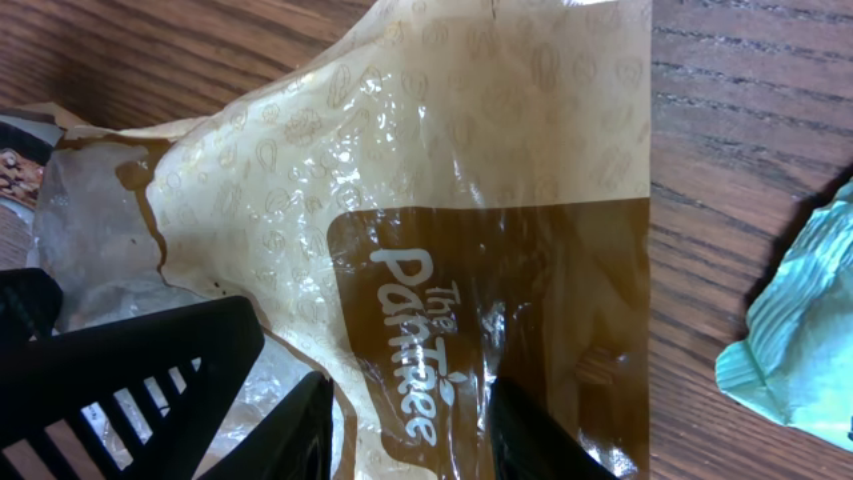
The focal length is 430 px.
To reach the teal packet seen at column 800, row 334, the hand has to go right.
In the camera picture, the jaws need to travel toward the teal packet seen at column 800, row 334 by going up.
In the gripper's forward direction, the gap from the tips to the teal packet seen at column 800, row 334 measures 0.2 in.
